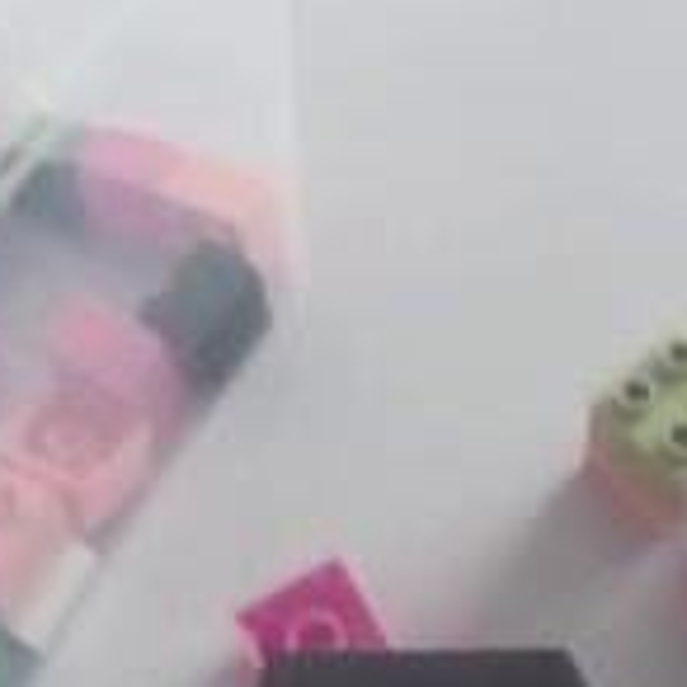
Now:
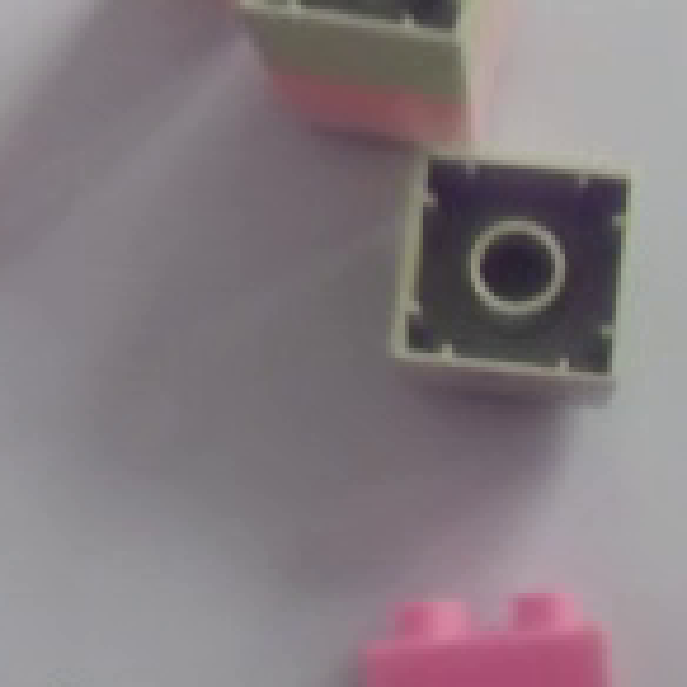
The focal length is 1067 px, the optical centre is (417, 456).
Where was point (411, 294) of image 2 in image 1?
out of view
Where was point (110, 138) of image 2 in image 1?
[568, 611]
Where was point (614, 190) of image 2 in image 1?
out of view
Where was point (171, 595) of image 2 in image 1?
out of view
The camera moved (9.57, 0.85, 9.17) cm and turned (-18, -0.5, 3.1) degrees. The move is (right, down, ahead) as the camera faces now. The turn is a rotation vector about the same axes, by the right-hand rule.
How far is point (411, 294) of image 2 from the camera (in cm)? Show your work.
Match in image 1: out of view, so can't triangulate
Depth ≈ 14.8 cm
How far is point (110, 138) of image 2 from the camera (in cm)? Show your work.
Match in image 1: (568, 611)
Lens distortion: too large to triangulate
Depth ≈ 17.9 cm
